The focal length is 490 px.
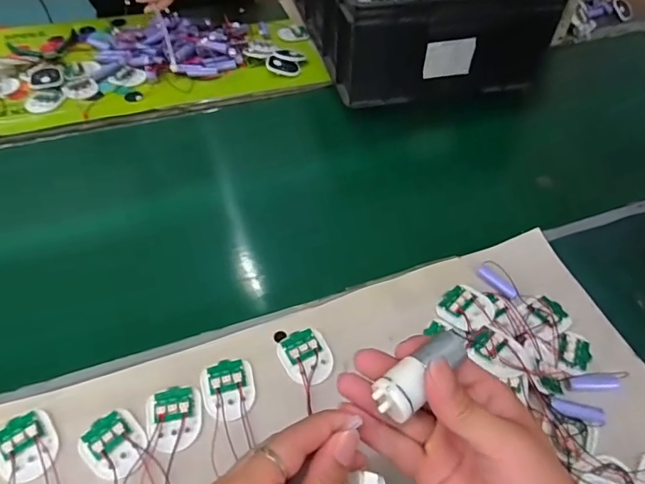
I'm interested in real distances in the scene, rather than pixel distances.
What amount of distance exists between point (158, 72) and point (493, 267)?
2.078ft

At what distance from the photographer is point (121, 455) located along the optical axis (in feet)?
1.44

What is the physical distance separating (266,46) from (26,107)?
407 mm

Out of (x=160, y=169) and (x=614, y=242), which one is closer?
(x=614, y=242)

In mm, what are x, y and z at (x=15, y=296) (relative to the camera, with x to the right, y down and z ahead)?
(-469, 82, 764)

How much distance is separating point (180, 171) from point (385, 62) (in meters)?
0.44

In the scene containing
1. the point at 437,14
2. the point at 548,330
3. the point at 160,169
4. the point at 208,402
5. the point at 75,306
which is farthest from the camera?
the point at 160,169

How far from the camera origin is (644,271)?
0.59 m

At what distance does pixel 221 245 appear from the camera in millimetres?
984

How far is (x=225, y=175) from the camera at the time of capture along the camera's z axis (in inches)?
37.94

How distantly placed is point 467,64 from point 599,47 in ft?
1.80

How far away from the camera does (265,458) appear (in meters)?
0.25

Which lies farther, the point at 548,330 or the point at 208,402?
the point at 548,330

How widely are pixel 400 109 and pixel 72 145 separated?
0.57 meters

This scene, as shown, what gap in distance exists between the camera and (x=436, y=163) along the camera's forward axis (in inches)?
35.90

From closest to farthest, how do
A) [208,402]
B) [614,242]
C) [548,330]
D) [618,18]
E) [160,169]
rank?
[208,402], [548,330], [614,242], [160,169], [618,18]

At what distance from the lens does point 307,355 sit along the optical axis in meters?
0.50

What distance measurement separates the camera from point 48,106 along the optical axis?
0.77m

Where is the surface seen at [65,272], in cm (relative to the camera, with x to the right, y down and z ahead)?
(-42.6, 4.9, 82.7)

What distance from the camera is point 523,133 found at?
93.5cm

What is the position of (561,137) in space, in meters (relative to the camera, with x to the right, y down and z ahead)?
(0.627, -0.275, 1.264)

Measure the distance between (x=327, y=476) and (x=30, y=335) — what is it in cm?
68.2

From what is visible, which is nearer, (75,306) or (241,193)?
(75,306)
